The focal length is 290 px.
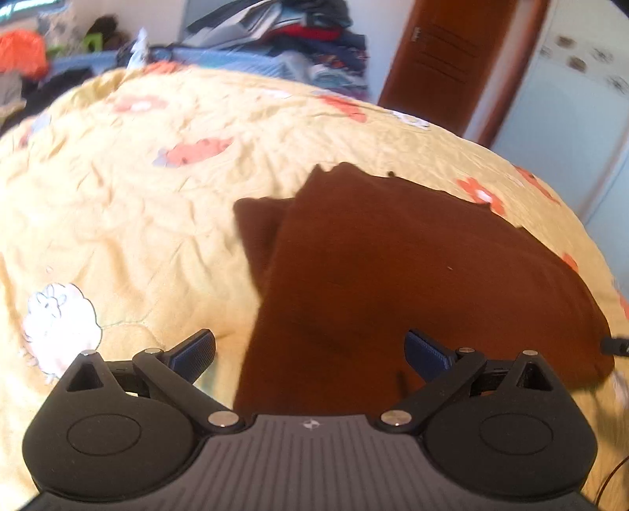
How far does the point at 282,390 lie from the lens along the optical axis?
137 mm

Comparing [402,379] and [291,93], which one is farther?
[291,93]

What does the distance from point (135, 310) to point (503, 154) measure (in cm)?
173.4

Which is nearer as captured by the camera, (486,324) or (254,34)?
(486,324)

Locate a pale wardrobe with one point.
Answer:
(570, 118)

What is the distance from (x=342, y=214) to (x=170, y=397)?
0.200m

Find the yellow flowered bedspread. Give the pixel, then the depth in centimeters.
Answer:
[138, 220], 19.7 centimeters

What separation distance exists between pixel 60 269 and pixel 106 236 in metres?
0.045

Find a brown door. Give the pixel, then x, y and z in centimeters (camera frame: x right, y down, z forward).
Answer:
(440,59), at (114.1, -180.8, 195.8)

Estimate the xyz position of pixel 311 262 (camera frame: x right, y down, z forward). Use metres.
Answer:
(0.000, 0.000, 0.196)

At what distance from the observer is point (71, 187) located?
199mm

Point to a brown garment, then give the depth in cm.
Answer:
(412, 274), 21.5 cm

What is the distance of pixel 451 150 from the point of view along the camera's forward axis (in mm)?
536

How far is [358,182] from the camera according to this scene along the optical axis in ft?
0.932

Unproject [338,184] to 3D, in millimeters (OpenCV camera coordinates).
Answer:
(26, -76, 275)

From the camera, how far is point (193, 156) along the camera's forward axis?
27.3cm

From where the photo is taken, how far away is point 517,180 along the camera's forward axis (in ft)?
1.868

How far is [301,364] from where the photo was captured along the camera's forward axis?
0.494 feet

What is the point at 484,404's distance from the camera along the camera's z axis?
5.8 cm

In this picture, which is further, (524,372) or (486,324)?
(486,324)
